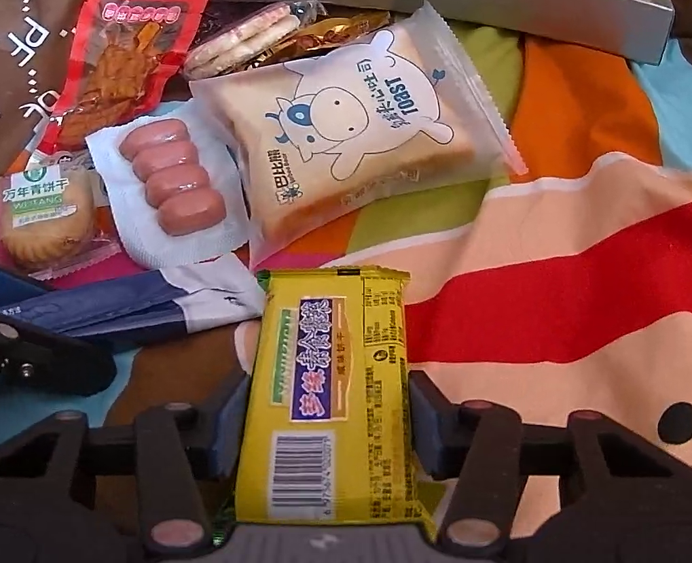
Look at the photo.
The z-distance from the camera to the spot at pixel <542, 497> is 12.7 centimetres.
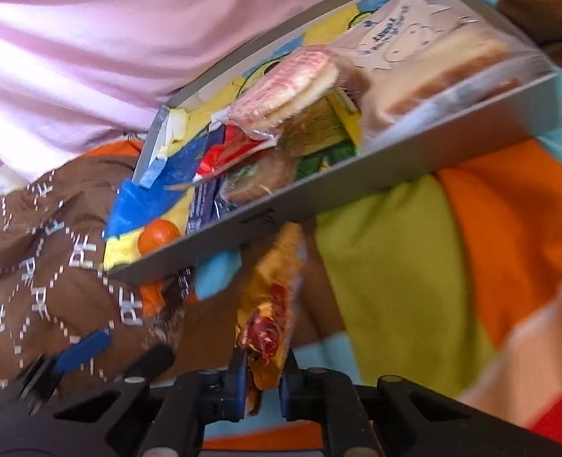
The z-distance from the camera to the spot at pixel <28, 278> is 30.7 centimetres.
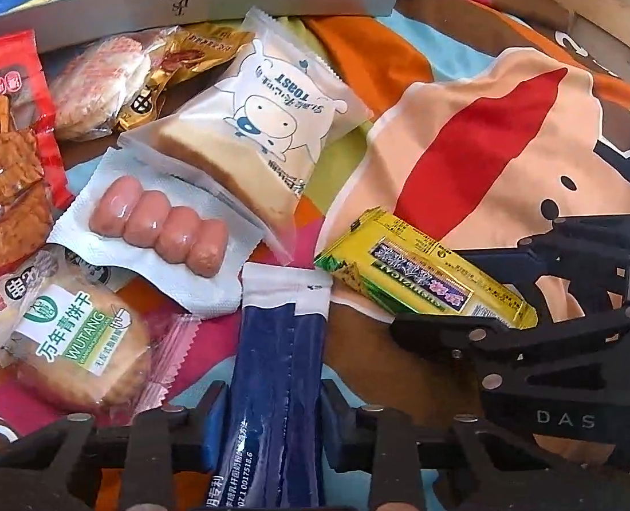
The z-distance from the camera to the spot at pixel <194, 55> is 22.5 centimetres.
